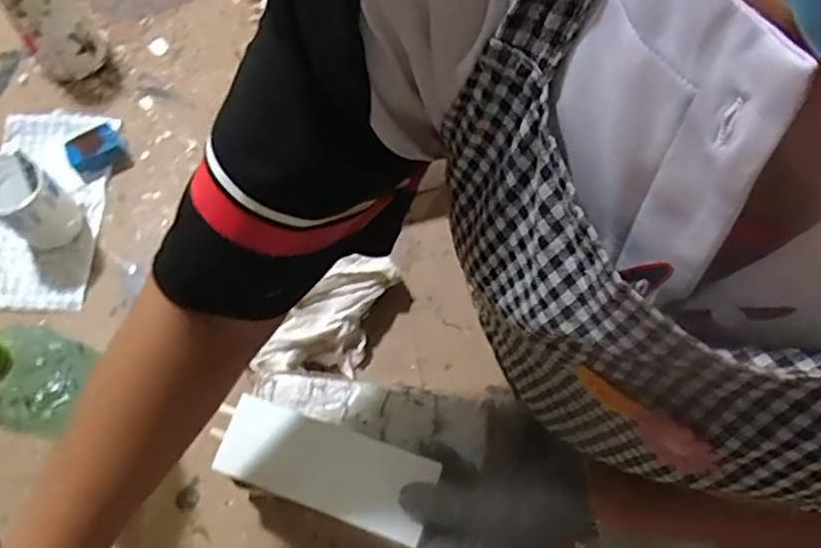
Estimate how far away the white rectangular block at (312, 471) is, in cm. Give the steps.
Edge pixels: (216, 450), (423, 526)
Physical span ≈ 17.4 cm
Span in the image = √((423 - 216)² + (526 - 450)²) = 221 px
Focal length ≈ 640 px
Depth = focal length × physical span / span in the image = 640 × 17.4 / 221 = 50.4 cm
